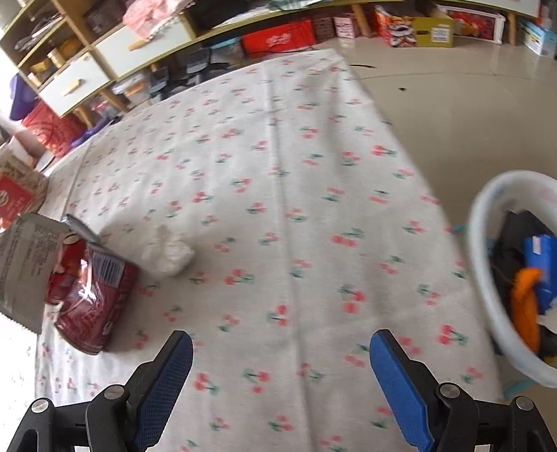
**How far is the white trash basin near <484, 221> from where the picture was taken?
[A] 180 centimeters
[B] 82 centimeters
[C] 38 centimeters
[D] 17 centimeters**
D

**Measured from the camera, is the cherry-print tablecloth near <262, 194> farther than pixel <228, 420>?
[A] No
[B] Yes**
B

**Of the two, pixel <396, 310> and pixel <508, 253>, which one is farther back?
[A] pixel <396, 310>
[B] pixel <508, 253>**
B

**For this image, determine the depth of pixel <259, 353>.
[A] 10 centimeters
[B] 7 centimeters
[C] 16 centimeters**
C

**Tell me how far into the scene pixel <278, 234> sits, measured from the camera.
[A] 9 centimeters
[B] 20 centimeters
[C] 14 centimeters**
B

